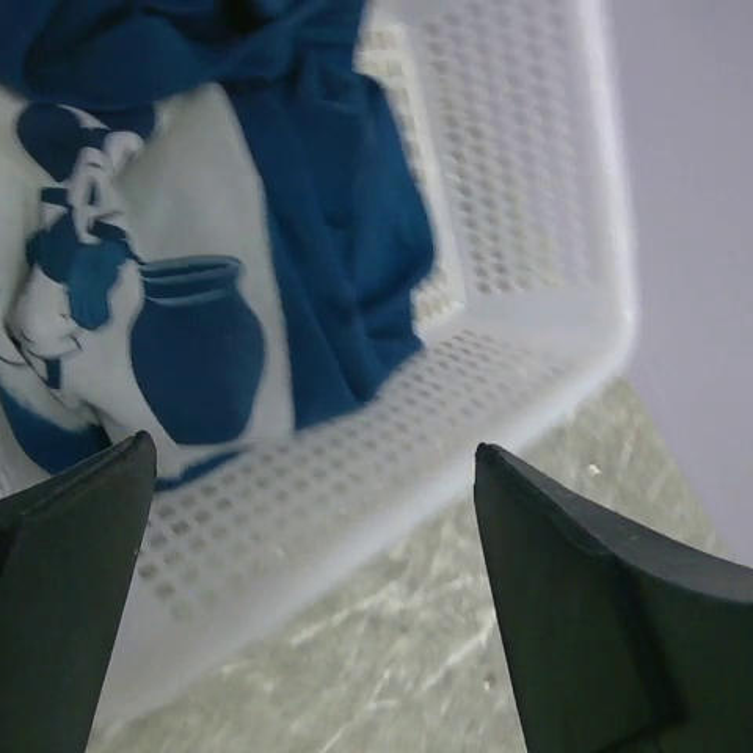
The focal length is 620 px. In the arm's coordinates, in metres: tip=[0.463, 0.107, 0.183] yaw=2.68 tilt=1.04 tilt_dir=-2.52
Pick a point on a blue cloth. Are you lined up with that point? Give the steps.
Blue cloth: pixel (372, 231)
Where the gripper would land if it went straight down: (162, 424)
Error right in the image ≈ 0.124 m
Error up in the image ≈ 0.093 m
Image right, in the arm's axes = (cos(yaw), sin(yaw)) = (cos(2.68), sin(2.68)) = (-0.895, 0.445)
Image up, in the arm's axes = (-sin(yaw), cos(yaw)) = (-0.445, -0.895)
Move = error right · image right + error up · image up = 0.124 · (-0.895, 0.445) + 0.093 · (-0.445, -0.895) = (-0.152, -0.028) m
Goal = tip + move = (0.463, 0.107) + (-0.152, -0.028) = (0.311, 0.079) m
Length of the move = √((-0.152)² + (-0.028)²) = 0.155 m
Lined up (within 0.02 m)? 0.155 ≥ 0.02, so no
